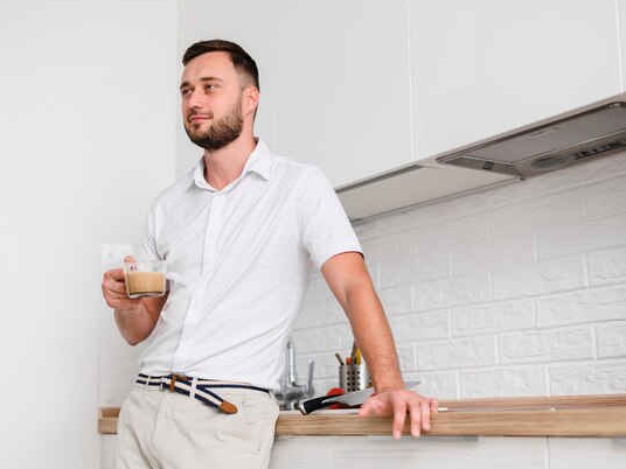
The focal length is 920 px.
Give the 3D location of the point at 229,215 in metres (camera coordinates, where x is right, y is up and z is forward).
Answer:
(-0.20, 0.05, 2.17)

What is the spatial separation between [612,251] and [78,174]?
1863 millimetres

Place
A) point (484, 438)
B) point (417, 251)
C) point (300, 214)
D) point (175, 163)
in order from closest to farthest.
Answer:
point (484, 438) < point (300, 214) < point (417, 251) < point (175, 163)

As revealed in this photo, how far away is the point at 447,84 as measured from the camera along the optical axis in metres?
2.15

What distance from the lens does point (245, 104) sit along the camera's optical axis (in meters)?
2.34

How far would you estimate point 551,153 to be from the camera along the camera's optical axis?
2.24m

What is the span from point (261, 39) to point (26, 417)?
4.77 feet

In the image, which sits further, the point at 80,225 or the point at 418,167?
the point at 80,225

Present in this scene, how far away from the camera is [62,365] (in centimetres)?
309

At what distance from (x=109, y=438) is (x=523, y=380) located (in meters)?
1.35

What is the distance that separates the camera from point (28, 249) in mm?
3087

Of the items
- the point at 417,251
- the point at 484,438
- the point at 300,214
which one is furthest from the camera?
the point at 417,251

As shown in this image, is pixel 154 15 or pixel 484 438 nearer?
pixel 484 438

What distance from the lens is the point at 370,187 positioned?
99.0 inches

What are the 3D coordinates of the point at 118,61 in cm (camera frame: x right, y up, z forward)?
(-72, 65, 342)

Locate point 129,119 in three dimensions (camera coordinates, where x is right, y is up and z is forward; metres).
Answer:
(-0.68, 0.43, 3.40)

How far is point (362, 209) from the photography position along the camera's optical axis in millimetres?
2825

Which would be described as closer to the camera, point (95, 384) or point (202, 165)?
point (202, 165)

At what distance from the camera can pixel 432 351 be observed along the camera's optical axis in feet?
8.85

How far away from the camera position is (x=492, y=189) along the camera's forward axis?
2574 mm

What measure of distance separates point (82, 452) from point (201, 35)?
5.04 ft

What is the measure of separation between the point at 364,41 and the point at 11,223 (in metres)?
1.39

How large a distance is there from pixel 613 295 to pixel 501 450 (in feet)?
2.90
